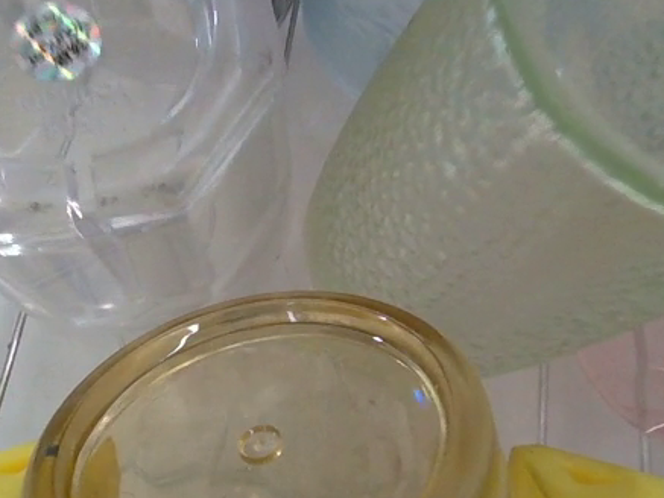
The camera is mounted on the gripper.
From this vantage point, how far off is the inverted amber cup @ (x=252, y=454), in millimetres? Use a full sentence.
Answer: The inverted amber cup @ (x=252, y=454) has a depth from the camera of 76 mm.
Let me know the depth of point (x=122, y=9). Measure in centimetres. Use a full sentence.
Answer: Point (x=122, y=9) is at a depth of 8.9 cm.
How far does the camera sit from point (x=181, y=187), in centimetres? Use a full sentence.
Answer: Point (x=181, y=187) has a depth from the camera of 8.3 cm.
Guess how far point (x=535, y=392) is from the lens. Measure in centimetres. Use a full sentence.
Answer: Point (x=535, y=392) has a depth from the camera of 20.0 cm.
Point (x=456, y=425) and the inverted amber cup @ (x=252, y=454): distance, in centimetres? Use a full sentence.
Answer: A string stretched from point (x=456, y=425) to the inverted amber cup @ (x=252, y=454) would measure 2.6 cm.
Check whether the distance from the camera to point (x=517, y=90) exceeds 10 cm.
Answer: no
